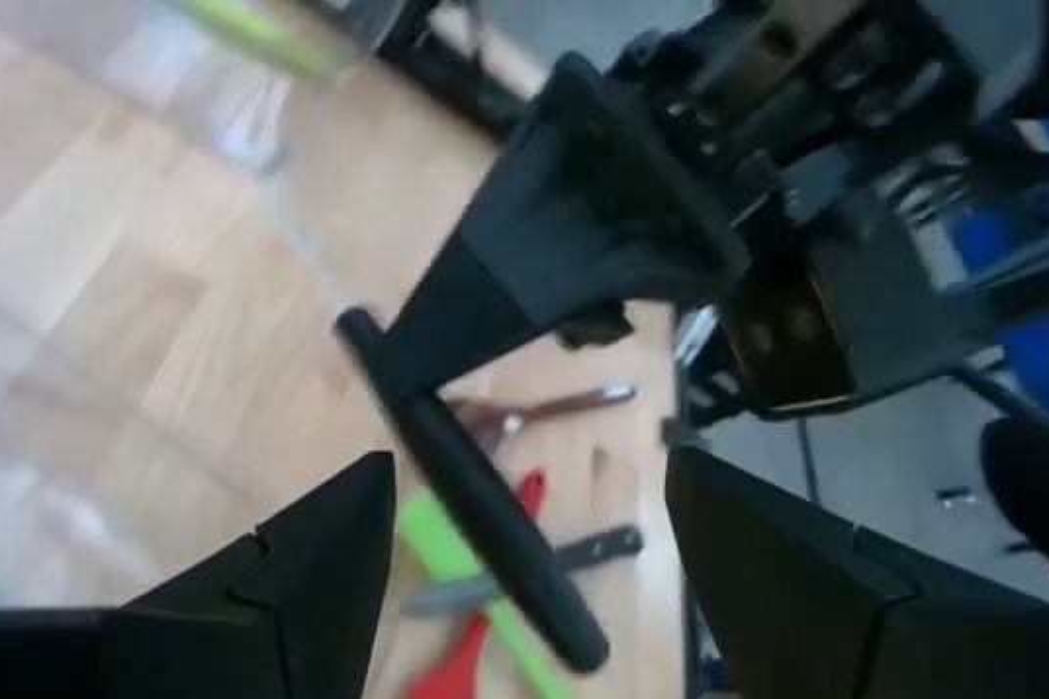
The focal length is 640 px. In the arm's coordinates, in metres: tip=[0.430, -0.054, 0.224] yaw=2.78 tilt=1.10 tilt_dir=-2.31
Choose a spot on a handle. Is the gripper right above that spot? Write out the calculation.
Handle: at (503, 535)
Where the gripper would land: (182, 666)
Gap right in the image ≈ 0.018 m
Gap up in the image ≈ 0.001 m
Image right, in the arm's axes = (cos(yaw), sin(yaw)) = (cos(2.78), sin(2.78)) = (-0.935, 0.354)
Image up, in the arm's axes = (-sin(yaw), cos(yaw)) = (-0.354, -0.935)
Move = gap right · image right + gap up · image up = 0.018 · (-0.935, 0.354) + 0.001 · (-0.354, -0.935) = (-0.017, 0.005) m
Target = tip + move = (0.430, -0.054) + (-0.017, 0.005) = (0.413, -0.049) m
Length of the move = √((-0.017)² + 0.005²) = 0.018 m
Lined up (within 0.02 m)? 0.018 < 0.02, so yes
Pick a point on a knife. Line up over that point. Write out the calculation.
Knife: at (458, 596)
Where the gripper would land: (182, 666)
Gap right in the image ≈ 0.114 m
Gap up in the image ≈ 0.040 m
Image right, in the arm's axes = (cos(yaw), sin(yaw)) = (cos(2.78), sin(2.78)) = (-0.935, 0.354)
Image up, in the arm's axes = (-sin(yaw), cos(yaw)) = (-0.354, -0.935)
Move = gap right · image right + gap up · image up = 0.114 · (-0.935, 0.354) + 0.040 · (-0.354, -0.935) = (-0.121, 0.003) m
Target = tip + move = (0.430, -0.054) + (-0.121, 0.003) = (0.309, -0.051) m
Length of the move = √((-0.121)² + 0.003²) = 0.121 m
Already lined up (within 0.02 m)? 0.121 ≥ 0.02, so no
